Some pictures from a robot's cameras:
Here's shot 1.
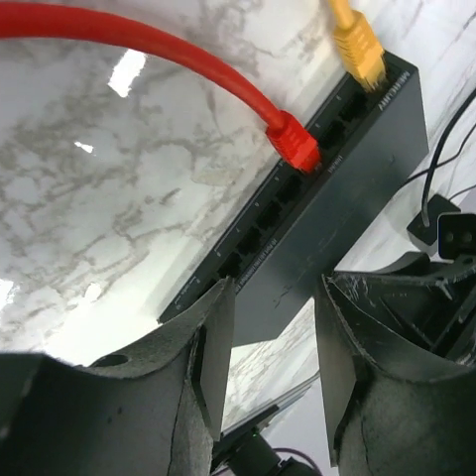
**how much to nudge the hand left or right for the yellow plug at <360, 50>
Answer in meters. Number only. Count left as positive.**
-0.033

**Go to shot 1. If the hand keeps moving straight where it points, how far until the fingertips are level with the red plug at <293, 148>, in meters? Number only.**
0.039

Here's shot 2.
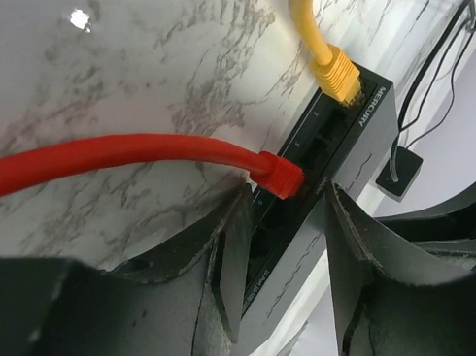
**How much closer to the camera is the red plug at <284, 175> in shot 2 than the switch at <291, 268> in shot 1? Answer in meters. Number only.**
0.066

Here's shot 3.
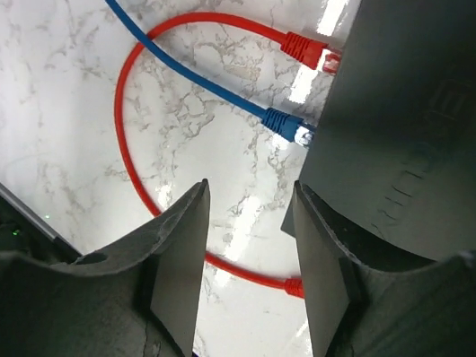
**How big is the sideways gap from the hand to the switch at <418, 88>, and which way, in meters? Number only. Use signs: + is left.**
-0.073

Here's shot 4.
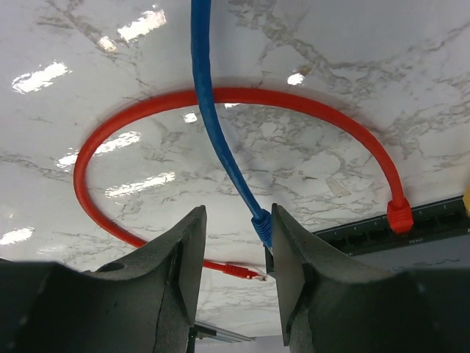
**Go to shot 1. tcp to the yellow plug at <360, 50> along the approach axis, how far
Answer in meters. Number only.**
0.062

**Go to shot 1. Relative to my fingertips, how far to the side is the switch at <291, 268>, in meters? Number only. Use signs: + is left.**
-0.009

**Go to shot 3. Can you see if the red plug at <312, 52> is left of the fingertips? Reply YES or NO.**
NO

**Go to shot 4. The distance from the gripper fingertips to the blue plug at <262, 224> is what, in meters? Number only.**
0.022

